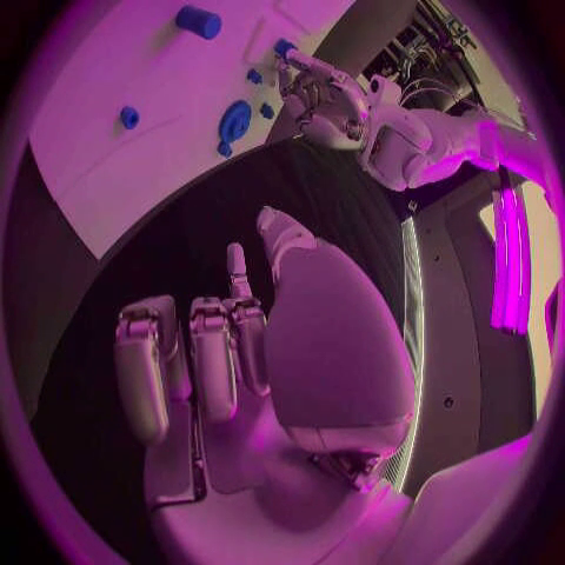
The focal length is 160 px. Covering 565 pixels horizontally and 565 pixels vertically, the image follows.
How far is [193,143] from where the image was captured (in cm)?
16.7

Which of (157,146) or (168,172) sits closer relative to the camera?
(157,146)

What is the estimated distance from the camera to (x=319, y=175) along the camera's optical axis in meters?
1.062

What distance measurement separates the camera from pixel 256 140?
30.6 centimetres

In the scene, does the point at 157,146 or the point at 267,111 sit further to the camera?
the point at 267,111

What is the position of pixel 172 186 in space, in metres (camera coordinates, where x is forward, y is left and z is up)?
(0.195, 0.162, 0.118)

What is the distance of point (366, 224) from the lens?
51.74 inches

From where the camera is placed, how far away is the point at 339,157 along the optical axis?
4.638 feet

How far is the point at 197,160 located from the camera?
202 mm

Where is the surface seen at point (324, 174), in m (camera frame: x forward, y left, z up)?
(1.113, -0.361, 0.679)

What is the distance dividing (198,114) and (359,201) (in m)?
1.593

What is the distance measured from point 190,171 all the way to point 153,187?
67 millimetres

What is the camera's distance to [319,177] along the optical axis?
1057 mm

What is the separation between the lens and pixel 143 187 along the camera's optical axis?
14.1 centimetres

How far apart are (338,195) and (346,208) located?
4.25 inches

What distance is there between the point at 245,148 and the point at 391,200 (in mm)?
2805

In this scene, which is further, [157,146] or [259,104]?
[259,104]

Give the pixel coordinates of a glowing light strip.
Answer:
[512,253]
